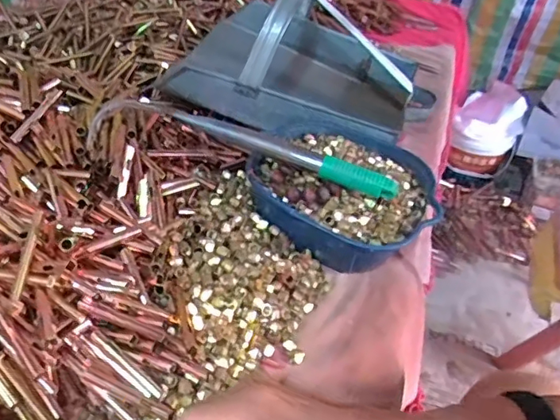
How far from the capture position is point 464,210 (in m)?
1.557

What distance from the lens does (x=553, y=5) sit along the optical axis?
1.582m

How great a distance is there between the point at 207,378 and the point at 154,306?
0.309ft

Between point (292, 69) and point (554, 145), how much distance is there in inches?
41.35

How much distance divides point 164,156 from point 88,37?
0.442 m

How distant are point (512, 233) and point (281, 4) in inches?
41.14

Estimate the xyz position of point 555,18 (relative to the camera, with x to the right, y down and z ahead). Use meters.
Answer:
(0.806, -0.565, 1.617)

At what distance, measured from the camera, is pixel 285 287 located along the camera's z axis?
22.99 inches

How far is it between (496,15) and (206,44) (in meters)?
1.056

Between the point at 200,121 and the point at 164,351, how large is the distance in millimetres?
262

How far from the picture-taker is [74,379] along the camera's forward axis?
0.465 meters

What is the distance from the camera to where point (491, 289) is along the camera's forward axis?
134.1 centimetres

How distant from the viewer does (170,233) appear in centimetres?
59.6

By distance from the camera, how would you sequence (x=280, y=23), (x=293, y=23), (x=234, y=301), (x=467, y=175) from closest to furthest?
(x=234, y=301) < (x=280, y=23) < (x=293, y=23) < (x=467, y=175)

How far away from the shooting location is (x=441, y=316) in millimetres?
1256

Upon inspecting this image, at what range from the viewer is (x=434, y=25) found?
143.9 centimetres

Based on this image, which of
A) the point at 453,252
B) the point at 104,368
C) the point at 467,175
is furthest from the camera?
the point at 467,175

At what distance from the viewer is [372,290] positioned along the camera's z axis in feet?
2.043

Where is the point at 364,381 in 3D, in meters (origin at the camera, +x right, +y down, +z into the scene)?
(0.080, 0.165, 0.525)

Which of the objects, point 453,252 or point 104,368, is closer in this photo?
point 104,368

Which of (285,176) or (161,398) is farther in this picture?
(285,176)

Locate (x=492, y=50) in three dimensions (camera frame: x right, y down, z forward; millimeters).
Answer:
(673, -513, 1743)
